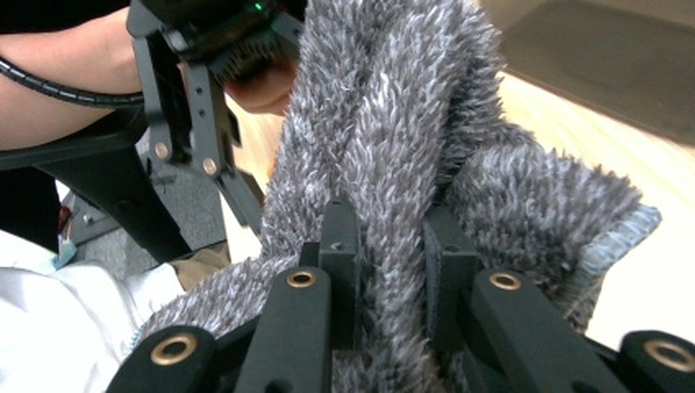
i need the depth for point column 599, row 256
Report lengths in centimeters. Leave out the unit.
7.7

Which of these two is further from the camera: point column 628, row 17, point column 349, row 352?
point column 628, row 17

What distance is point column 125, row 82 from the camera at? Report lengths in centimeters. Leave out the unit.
26.3

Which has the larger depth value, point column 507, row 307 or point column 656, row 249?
point column 656, row 249

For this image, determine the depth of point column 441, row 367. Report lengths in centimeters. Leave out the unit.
8.3

